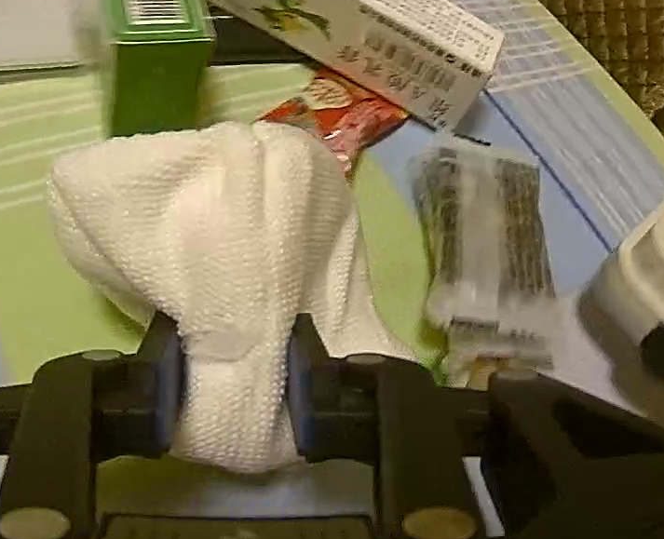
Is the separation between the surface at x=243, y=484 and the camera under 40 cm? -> Yes.
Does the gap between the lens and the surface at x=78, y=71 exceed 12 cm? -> Yes.
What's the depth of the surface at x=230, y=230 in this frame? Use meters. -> The estimated depth of the surface at x=230, y=230 from the camera is 0.13 m.
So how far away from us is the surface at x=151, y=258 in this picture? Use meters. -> The surface at x=151, y=258 sits 0.13 m from the camera.
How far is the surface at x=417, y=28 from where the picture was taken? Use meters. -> The surface at x=417, y=28 has a depth from the camera of 0.24 m.
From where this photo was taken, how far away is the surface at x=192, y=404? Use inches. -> Along the camera's viewing axis, the surface at x=192, y=404 is 5 in out.
